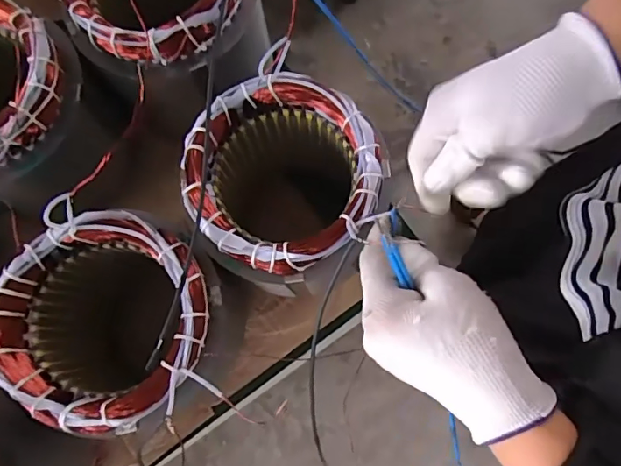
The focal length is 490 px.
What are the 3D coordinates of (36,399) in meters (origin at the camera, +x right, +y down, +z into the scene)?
(-0.172, 0.105, 0.317)

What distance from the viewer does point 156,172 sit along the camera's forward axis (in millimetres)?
488

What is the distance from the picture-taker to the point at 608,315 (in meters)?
0.356

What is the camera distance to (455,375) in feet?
0.810

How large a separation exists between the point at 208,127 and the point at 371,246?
0.147 metres

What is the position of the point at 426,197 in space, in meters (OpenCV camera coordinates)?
(0.073, -0.022, 0.303)

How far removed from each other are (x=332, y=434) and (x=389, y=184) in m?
0.650

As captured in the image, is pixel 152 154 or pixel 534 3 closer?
pixel 152 154

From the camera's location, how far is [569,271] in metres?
0.377

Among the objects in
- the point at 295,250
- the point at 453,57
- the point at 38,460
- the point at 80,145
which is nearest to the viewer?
the point at 295,250

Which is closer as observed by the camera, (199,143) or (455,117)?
(455,117)

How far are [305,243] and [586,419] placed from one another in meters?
0.187

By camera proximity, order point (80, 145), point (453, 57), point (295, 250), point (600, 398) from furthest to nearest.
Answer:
point (453, 57) → point (80, 145) → point (295, 250) → point (600, 398)

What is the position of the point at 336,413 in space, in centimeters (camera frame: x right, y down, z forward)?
(6.8, 46.1, 125.1)

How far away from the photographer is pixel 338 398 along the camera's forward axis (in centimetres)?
126.7

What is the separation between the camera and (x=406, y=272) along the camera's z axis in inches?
10.49

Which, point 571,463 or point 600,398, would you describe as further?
point 600,398

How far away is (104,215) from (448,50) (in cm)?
135.5

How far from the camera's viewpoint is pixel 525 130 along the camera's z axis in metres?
0.261

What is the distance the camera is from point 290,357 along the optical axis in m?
0.475

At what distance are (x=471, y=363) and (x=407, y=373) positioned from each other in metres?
0.045

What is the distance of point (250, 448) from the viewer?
1204 mm

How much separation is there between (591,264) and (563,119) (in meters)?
0.148
